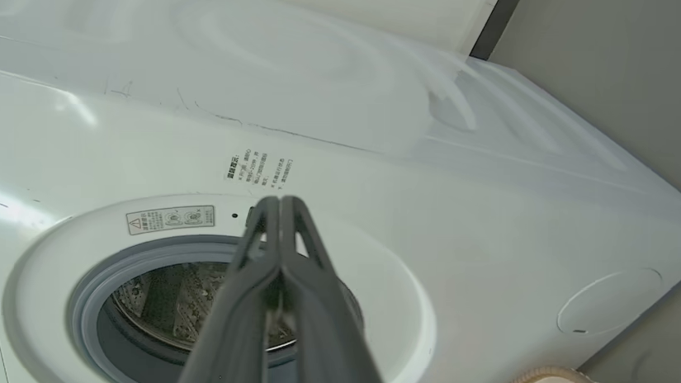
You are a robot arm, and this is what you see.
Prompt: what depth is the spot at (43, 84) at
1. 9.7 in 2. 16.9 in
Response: 1. 9.7 in

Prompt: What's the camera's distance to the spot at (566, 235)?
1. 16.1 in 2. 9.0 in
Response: 1. 16.1 in

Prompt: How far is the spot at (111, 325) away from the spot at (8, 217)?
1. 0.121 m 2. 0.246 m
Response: 2. 0.246 m

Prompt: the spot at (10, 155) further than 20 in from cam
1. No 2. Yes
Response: 1. No

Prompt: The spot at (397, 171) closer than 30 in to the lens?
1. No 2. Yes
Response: 2. Yes

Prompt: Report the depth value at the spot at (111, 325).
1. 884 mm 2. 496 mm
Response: 2. 496 mm

